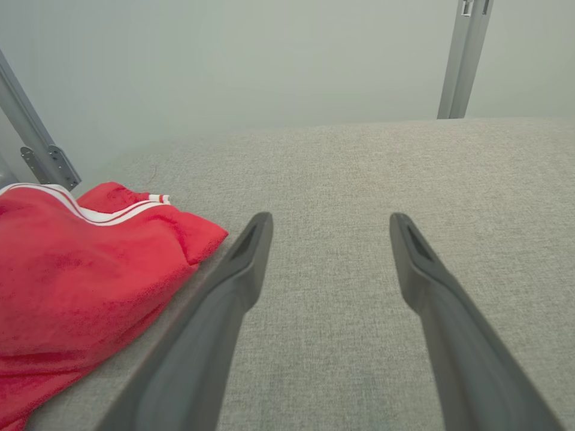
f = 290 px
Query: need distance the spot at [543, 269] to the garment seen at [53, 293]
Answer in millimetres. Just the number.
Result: 287
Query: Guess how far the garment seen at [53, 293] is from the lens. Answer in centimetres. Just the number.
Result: 15
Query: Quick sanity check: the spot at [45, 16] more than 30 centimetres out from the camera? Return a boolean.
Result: true
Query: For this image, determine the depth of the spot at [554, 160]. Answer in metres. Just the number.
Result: 0.27
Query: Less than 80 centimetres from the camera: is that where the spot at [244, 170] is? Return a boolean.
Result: true
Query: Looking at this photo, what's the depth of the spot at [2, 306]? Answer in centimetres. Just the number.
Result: 14
